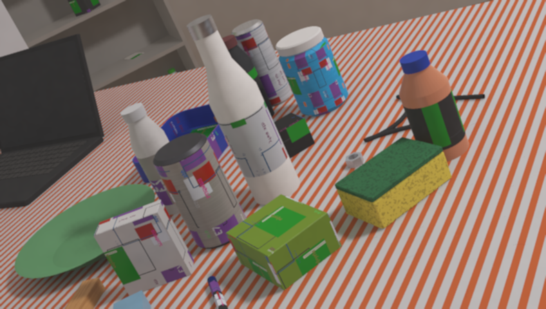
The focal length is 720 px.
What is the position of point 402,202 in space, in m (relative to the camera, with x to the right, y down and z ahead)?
(0.131, 0.048, 0.726)

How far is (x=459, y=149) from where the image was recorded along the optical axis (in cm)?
78.5

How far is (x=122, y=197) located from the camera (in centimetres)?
103.1

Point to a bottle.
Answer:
(243,118)

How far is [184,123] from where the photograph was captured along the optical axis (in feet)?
3.965

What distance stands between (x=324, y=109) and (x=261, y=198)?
0.727 feet

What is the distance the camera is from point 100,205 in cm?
104.2

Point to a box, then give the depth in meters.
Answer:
[284, 240], 0.693 meters

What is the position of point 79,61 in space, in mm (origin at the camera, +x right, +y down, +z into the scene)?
(-360, -173, 1336)

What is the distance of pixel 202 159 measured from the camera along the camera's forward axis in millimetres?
784

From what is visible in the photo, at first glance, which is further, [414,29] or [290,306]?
[414,29]

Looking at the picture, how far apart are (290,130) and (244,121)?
13.9 cm

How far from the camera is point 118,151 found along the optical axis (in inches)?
49.91

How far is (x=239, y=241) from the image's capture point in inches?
28.66

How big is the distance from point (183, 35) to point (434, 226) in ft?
6.849

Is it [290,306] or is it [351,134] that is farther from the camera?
[351,134]

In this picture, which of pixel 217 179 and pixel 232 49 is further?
pixel 232 49

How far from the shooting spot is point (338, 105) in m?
1.038

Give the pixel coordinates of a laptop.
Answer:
(44,118)

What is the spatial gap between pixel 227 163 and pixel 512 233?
484 millimetres
